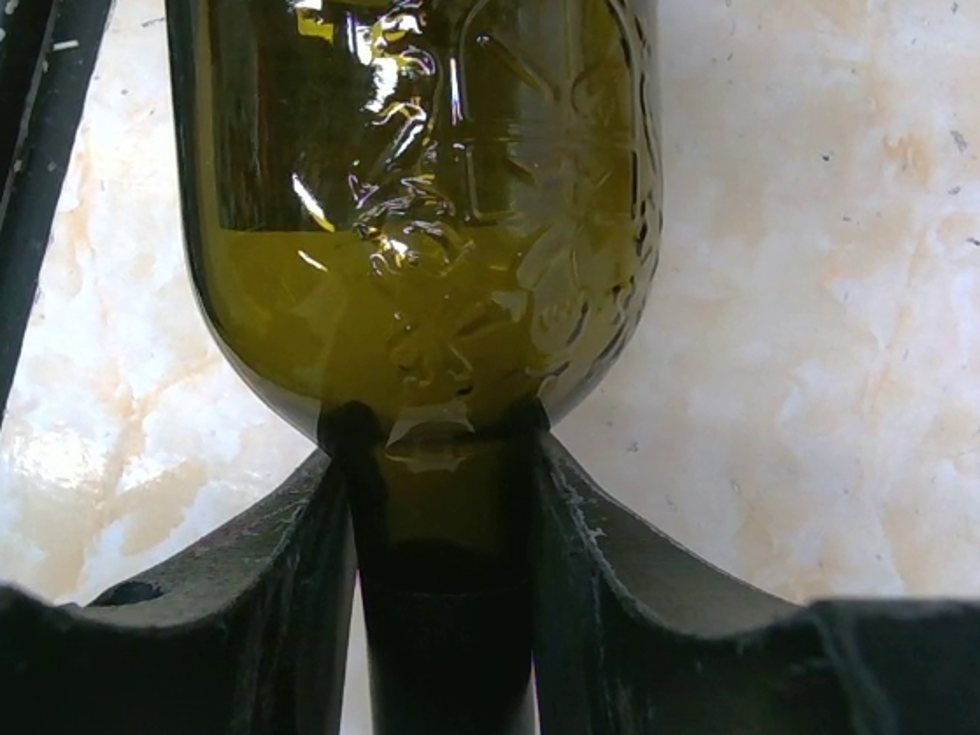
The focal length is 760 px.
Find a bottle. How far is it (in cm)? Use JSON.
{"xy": [414, 58], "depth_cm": 10.2}
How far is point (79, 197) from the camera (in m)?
0.19
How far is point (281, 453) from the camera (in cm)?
19.1
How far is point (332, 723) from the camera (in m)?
0.11
